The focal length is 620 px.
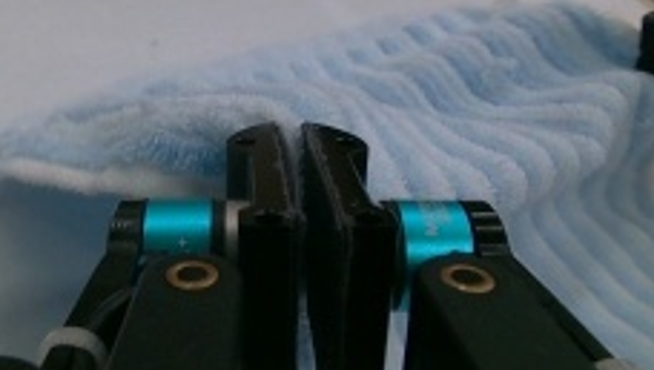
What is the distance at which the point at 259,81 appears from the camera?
0.21 metres

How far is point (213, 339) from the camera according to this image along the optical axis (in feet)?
0.20

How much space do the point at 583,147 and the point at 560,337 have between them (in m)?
0.18

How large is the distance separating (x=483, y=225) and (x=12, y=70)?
0.513 feet

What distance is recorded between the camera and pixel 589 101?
0.25 m

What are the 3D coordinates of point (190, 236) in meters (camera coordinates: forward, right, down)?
(0.080, -0.018, 0.007)

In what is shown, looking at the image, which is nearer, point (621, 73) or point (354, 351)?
point (354, 351)

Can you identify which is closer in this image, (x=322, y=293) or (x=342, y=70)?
(x=322, y=293)

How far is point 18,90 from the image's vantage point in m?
0.18

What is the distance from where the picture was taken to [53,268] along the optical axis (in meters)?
0.15

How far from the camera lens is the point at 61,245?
0.15 meters

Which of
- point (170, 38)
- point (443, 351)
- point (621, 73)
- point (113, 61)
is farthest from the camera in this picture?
point (621, 73)

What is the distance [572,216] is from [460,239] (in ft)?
0.61

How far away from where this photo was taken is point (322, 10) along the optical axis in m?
0.29

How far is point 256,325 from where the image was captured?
0.08 m

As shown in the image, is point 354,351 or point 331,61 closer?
point 354,351

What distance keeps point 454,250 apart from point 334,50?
0.17m

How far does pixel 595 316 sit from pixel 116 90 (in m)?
0.18

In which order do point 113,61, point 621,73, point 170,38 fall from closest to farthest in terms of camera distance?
point 113,61 < point 170,38 < point 621,73

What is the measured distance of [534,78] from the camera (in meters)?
0.25

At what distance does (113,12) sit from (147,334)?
7.39 inches

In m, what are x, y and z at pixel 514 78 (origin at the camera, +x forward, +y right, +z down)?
(0.251, 0.071, -0.041)

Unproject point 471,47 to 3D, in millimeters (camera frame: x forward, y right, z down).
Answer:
(247, 54, -53)
